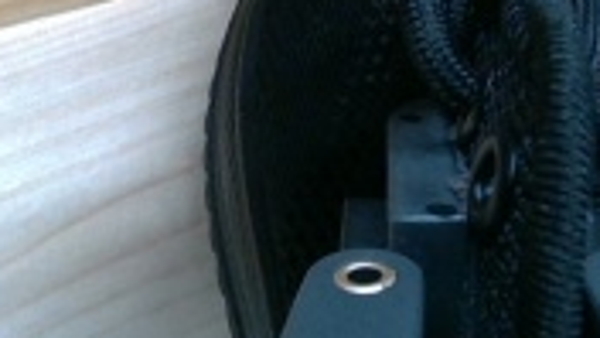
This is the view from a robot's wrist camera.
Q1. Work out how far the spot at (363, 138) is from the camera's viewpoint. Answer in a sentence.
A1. In this image, the depth of the spot at (363, 138) is roughly 0.115 metres.

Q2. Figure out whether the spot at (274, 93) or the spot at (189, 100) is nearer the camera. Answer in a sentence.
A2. The spot at (189, 100) and the spot at (274, 93) differ in depth, and the closer of them is the spot at (274, 93).

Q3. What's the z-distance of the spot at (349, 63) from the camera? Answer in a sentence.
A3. From where the picture was taken, the spot at (349, 63) is about 0.120 metres away.

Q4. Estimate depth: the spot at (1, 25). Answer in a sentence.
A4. The picture puts the spot at (1, 25) at a depth of 0.218 metres.

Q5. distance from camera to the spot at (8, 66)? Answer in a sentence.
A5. From the lens, the spot at (8, 66) is about 0.213 metres away.

